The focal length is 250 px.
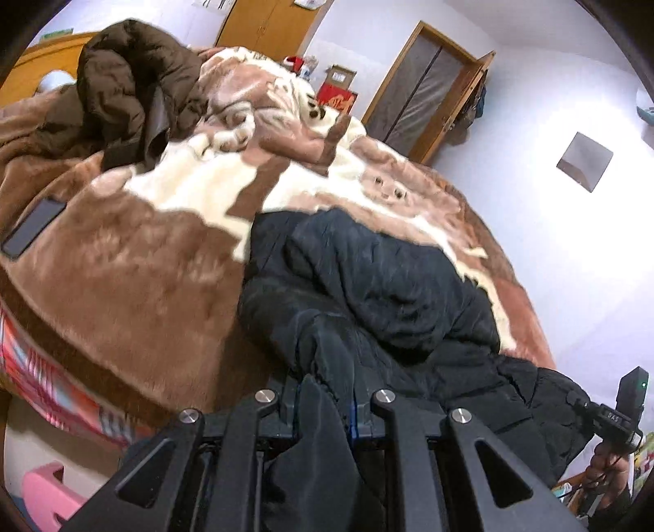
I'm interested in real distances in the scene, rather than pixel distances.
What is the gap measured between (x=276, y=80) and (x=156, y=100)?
15.74 inches

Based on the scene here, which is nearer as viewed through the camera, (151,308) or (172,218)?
(151,308)

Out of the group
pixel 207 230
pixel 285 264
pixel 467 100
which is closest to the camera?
pixel 285 264

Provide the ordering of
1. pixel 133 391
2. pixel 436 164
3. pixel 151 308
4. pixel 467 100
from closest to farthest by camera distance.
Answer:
pixel 133 391
pixel 151 308
pixel 467 100
pixel 436 164

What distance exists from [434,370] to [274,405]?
0.287 m

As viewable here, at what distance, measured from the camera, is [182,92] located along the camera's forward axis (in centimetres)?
39.2

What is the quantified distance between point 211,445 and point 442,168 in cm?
304.8

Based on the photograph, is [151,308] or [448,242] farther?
[448,242]

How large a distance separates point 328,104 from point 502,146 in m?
1.801

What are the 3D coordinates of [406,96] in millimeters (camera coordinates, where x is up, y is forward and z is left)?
(2287, 2379, -1038)

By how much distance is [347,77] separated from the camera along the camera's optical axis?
201.1cm

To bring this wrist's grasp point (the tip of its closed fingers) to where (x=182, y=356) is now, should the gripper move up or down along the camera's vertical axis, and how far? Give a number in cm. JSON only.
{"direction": "down", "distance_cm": 4.3}

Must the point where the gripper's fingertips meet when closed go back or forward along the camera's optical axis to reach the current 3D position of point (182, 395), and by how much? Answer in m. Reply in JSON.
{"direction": "forward", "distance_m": 0.068}

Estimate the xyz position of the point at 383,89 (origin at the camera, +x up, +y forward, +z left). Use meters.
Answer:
(2.174, 2.178, -0.678)

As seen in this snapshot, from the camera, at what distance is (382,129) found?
9.003 feet

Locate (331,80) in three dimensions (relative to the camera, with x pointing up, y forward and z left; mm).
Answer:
(2130, 2053, -90)

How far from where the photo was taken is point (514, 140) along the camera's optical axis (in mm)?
1410

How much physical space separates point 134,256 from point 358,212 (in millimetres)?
507

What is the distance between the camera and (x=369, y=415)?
77 mm

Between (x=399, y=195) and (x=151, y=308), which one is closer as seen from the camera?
(x=151, y=308)

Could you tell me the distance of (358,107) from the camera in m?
2.346

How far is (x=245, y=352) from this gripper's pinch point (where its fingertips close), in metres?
0.163

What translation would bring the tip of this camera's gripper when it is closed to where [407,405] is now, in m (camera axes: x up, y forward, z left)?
(-0.007, -0.056, -0.029)

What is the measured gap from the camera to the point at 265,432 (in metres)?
0.069

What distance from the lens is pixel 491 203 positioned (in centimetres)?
164.6

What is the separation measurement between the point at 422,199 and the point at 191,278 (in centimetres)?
88.9

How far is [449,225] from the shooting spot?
84.9 centimetres
